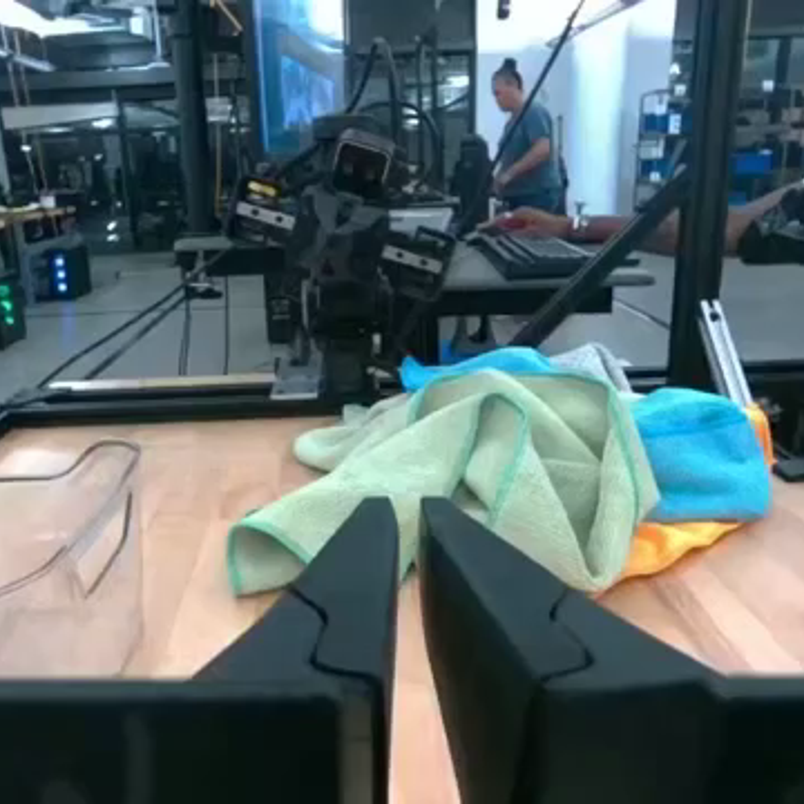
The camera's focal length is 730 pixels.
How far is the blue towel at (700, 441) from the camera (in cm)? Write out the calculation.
Physical size ~ 9.6 cm
Edges: (693, 391), (712, 519)
Size in pixels = sqrt((712 - 693)**2 + (519 - 391)**2) = 129 px
Depth = focal length * physical size / size in pixels = 730 * 9.6 / 129 = 54.3 cm
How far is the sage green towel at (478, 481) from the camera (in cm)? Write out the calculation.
Physical size ~ 21.9 cm
Edges: (310, 482), (652, 480)
Size in pixels = sqrt((652 - 310)**2 + (482 - 480)**2) = 342 px
Depth = focal length * physical size / size in pixels = 730 * 21.9 / 342 = 46.7 cm
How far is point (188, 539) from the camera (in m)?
0.518
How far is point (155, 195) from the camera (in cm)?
521.3
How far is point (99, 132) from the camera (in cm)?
513.5
